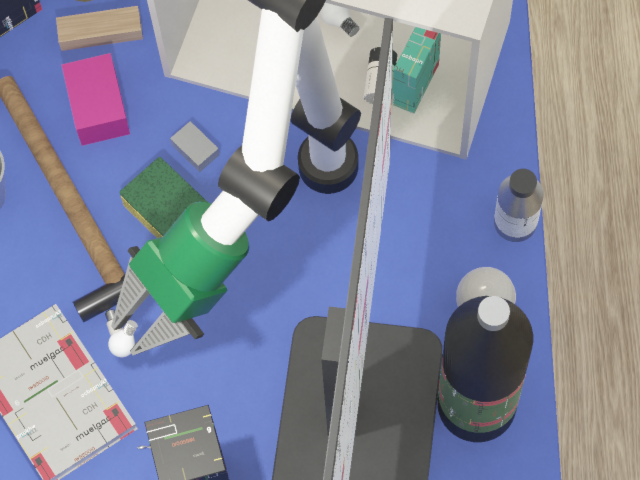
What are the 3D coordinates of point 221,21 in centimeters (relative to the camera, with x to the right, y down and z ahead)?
(-11.9, -26.4, 223.3)

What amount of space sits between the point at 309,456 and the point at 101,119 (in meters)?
0.465

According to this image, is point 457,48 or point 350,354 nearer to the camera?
point 350,354

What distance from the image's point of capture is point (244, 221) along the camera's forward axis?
1.771 metres

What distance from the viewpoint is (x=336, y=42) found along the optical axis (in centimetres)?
221.8

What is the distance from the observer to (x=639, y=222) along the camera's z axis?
3.057 meters

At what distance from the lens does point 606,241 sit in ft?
9.995

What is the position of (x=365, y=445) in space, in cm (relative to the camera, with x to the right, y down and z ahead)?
(5.0, 22.6, 203.1)

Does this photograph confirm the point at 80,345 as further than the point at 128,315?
Yes

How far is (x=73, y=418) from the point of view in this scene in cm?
204.0

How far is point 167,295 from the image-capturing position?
5.946ft

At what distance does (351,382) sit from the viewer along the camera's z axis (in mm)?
1707

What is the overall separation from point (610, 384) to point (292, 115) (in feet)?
3.654

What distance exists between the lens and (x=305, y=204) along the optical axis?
2.150 m

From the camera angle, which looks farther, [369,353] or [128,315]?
[369,353]

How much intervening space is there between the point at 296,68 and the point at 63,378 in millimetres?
531

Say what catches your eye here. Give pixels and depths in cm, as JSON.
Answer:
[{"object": "bottle", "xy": [483, 367], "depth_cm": 181.4}, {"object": "sponge", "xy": [158, 197], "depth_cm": 211.6}]

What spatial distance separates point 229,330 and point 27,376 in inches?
9.12
